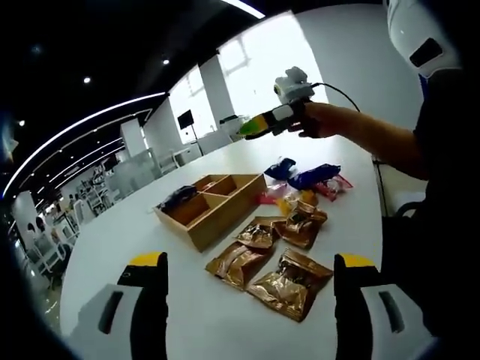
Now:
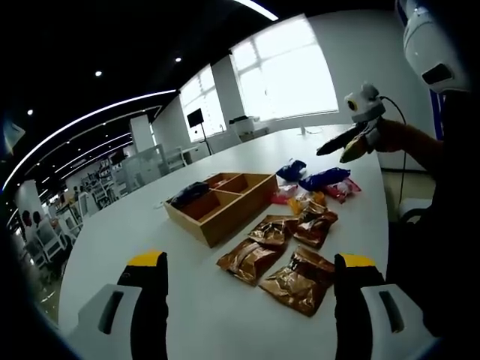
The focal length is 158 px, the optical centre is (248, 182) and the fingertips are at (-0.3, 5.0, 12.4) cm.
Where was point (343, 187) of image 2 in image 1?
[333, 184]
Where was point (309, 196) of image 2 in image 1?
[298, 196]
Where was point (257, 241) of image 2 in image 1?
[245, 245]
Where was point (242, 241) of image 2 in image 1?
[230, 244]
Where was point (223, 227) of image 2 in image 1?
[212, 231]
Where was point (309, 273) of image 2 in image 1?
[297, 277]
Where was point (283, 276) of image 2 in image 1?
[270, 281]
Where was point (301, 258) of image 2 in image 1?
[290, 261]
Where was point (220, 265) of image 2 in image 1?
[209, 270]
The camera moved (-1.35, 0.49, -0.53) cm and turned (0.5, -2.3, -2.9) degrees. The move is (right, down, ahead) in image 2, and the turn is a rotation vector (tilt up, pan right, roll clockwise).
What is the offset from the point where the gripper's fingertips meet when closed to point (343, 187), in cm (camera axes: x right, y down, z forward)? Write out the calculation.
Match in image 1: (333, 184)
Lens distortion: too large to triangulate
Depth ≈ 26.1 cm
Right of the camera ≈ 18.0 cm
Down from the camera ≈ 0.9 cm
From the fingertips = (right, down, depth) − fingertips = (18.0, 0.9, 26.1) − (-0.3, 5.0, 12.4) = (18.3, -4.1, 13.7) cm
Between the fingers? no
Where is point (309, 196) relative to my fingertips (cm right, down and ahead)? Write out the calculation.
Match in image 1: (298, 196)
Lens distortion: small
With the camera's turn undone = (298, 196) rotated by (-0.5, 2.3, 2.9) degrees = (304, 200)
Shift in x = 304 − 309 = -5 px, too small to triangulate
Depth ≈ 27.1 cm
Right of the camera ≈ 11.0 cm
Down from the camera ≈ 2.6 cm
From the fingertips = (right, down, depth) − fingertips = (11.0, 2.6, 27.1) − (-0.3, 5.0, 12.4) = (11.3, -2.4, 14.7) cm
Between the fingers? no
